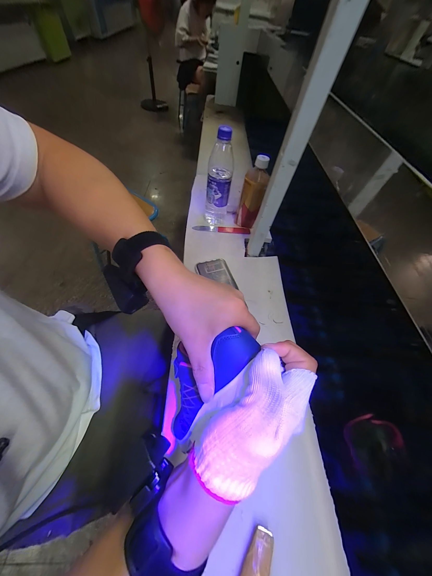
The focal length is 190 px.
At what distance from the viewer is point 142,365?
1.692ft

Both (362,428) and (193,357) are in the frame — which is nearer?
(193,357)

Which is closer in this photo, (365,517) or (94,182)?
(94,182)

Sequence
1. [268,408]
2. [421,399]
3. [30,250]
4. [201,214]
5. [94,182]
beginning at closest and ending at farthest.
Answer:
1. [268,408]
2. [94,182]
3. [421,399]
4. [201,214]
5. [30,250]

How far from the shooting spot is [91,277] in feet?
4.353

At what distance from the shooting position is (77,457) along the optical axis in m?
0.331

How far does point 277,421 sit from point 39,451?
35.6 cm

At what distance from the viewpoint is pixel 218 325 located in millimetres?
204

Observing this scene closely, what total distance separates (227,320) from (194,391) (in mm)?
99

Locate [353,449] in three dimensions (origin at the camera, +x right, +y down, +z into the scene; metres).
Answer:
(0.233, 0.274, 0.330)

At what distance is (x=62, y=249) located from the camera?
1.284 metres

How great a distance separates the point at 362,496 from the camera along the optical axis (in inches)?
13.18

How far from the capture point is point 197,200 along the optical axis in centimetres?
65.6

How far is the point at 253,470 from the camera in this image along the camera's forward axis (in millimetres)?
138

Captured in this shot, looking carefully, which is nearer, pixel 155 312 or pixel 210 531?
pixel 210 531

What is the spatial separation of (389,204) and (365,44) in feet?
4.599

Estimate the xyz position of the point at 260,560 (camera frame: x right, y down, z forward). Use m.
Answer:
(0.053, 0.329, 0.235)

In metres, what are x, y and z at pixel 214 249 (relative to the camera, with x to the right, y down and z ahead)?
(-0.005, -0.108, 0.543)

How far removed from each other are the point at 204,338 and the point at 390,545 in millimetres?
479

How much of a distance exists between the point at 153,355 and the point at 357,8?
677mm

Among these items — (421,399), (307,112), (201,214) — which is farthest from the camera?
(201,214)

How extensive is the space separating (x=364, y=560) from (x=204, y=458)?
1.349 feet

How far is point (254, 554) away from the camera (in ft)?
0.782
